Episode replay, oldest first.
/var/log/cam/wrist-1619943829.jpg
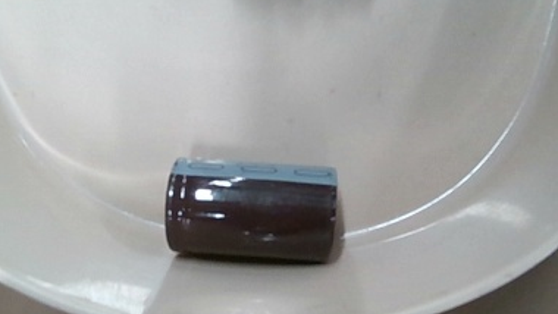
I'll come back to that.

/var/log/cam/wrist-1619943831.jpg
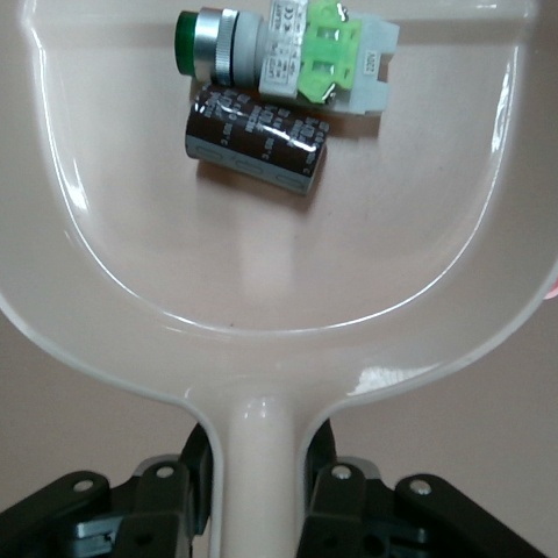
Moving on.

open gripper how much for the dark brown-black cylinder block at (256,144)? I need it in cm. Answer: The width across the dark brown-black cylinder block at (256,144) works out to 3.0 centimeters.
